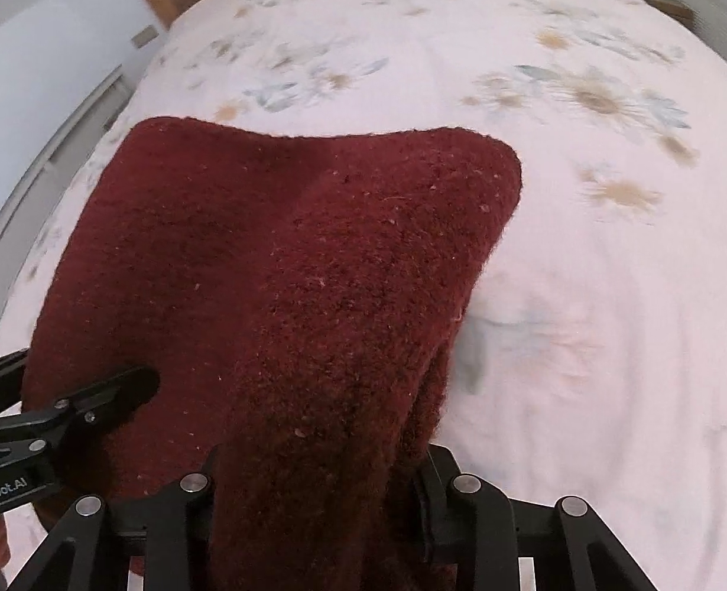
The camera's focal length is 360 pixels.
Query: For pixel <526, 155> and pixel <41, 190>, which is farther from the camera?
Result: pixel <41, 190>
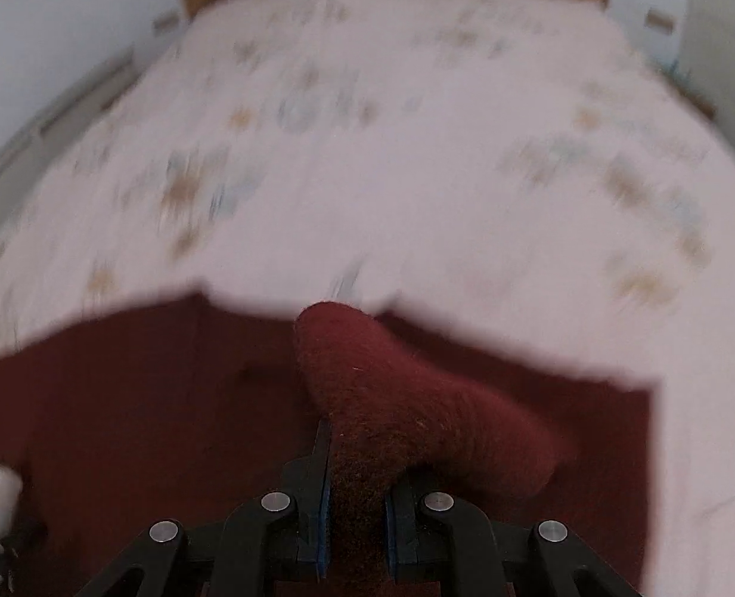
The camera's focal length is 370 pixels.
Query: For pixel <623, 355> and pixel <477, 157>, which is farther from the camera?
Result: pixel <477, 157>
